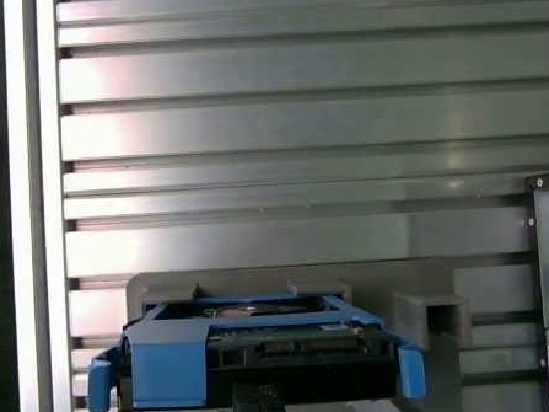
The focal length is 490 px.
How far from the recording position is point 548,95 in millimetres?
351

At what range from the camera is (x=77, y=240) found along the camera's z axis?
0.32 meters

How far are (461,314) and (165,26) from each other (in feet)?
0.87

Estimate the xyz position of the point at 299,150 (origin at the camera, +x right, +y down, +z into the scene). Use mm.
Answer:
(16, -38, 334)

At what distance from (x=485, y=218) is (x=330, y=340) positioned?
0.21m

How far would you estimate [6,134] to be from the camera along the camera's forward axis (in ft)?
3.62

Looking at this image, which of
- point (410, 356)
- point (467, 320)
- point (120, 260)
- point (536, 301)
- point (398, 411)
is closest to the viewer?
point (410, 356)

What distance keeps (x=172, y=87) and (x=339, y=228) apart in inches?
5.84

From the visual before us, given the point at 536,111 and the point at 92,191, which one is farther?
the point at 536,111

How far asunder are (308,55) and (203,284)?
17.1cm

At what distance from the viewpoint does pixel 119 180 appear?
32.3 cm

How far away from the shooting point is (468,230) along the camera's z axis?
341 mm

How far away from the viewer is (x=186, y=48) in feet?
1.08

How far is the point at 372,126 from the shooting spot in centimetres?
33.9

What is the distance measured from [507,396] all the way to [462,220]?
0.399 ft

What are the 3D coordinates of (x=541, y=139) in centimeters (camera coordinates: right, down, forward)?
(18.2, -4.5, 34.9)

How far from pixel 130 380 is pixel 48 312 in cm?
18.4

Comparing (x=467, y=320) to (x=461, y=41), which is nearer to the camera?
(x=467, y=320)

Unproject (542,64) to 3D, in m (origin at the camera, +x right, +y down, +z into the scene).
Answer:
(0.184, -0.097, 0.352)

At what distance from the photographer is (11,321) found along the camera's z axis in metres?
1.08

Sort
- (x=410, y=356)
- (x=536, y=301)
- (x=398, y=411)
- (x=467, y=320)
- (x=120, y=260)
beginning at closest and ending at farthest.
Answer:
(x=410, y=356) → (x=398, y=411) → (x=467, y=320) → (x=120, y=260) → (x=536, y=301)

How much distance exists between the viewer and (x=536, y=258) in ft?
1.14
